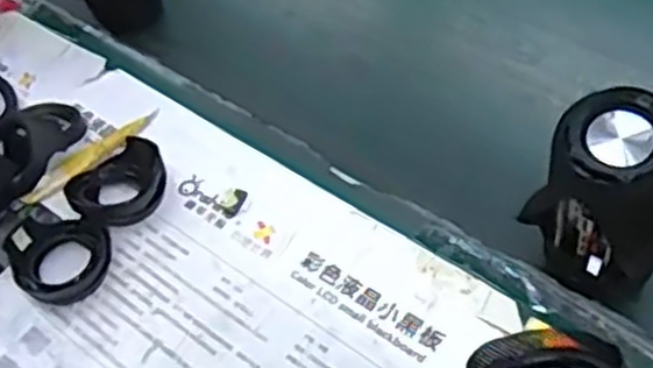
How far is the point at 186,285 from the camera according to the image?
55.2 cm

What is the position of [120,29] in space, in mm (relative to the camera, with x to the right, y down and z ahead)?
(-181, -135, 723)

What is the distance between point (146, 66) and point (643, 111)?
40.2cm

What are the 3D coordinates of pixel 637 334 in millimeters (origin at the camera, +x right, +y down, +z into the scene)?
(182, 88, 491)

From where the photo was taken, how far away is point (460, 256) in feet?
1.76

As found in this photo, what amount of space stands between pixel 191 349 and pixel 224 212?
0.343 feet

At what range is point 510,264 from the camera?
531 mm

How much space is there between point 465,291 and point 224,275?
0.16 metres

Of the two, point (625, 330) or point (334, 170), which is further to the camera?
point (334, 170)

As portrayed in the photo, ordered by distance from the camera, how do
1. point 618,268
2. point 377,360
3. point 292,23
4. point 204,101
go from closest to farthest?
point 618,268
point 377,360
point 204,101
point 292,23

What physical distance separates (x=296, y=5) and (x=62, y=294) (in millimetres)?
337

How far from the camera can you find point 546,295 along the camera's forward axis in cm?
51.3

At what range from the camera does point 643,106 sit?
0.43m

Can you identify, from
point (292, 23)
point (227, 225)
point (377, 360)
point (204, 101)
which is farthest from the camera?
point (292, 23)

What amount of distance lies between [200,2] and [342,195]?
0.868 feet

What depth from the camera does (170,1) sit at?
2.430 ft

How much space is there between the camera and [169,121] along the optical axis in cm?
64.3

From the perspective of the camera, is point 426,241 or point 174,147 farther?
point 174,147

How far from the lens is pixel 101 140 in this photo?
635 millimetres

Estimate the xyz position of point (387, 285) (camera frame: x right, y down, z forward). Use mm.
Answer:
(39, 65, 535)

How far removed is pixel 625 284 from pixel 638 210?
0.191 ft

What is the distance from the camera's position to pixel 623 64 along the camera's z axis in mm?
641

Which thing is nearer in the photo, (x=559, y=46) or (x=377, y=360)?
(x=377, y=360)
